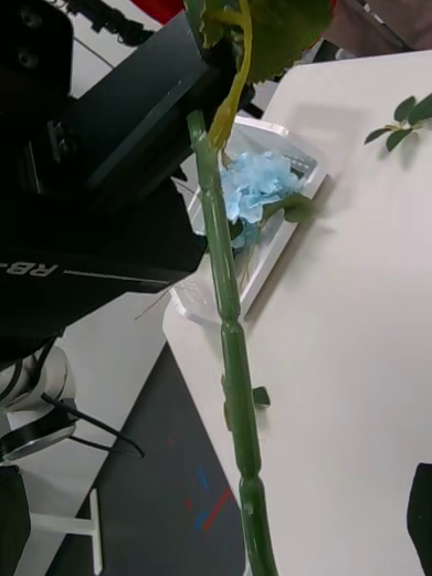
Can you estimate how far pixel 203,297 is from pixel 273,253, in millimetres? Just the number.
189

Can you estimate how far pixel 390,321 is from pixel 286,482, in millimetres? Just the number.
260

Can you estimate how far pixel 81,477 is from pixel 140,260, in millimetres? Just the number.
3471

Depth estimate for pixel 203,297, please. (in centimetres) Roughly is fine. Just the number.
87

